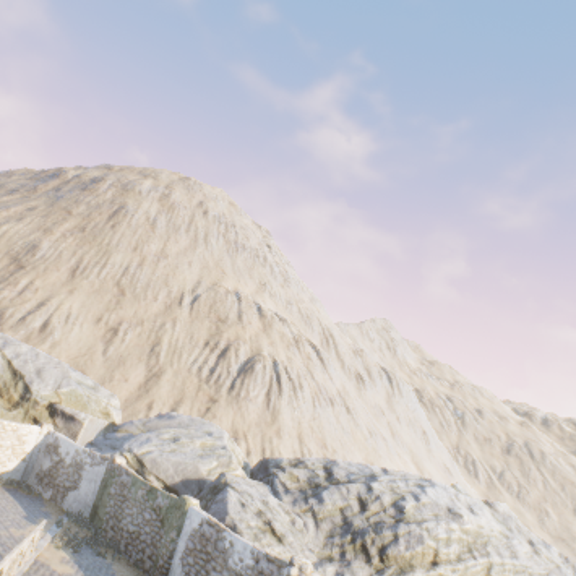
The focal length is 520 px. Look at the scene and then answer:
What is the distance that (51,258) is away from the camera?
64.8 m

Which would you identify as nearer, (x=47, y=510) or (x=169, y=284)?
(x=47, y=510)

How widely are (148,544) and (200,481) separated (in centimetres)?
507

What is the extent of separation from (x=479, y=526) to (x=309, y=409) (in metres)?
33.5

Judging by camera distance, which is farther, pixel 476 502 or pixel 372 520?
pixel 476 502

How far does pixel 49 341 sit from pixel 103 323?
7367mm

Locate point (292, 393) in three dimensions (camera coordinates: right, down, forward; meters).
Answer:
(0.22, 11.71, 60.11)

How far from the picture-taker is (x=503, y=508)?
3163 cm

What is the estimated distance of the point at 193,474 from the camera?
26.9m

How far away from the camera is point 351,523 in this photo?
25324mm

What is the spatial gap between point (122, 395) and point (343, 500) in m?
29.7

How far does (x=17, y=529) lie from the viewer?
69.5 ft

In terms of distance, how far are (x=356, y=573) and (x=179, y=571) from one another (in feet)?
23.1

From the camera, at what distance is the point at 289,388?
59798mm

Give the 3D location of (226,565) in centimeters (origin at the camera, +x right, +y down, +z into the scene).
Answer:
(-226, 957, 1891)

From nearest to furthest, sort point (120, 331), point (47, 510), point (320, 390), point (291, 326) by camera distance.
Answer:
point (47, 510) < point (120, 331) < point (320, 390) < point (291, 326)

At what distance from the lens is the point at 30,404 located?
30372 mm

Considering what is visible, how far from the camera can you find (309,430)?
5659 cm

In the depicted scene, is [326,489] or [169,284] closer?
[326,489]

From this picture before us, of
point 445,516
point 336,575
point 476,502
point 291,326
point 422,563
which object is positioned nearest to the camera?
point 336,575

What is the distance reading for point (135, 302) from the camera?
211ft

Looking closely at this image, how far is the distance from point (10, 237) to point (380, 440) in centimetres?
5576

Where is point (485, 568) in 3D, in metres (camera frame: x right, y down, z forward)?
(8.47, 12.15, 24.87)
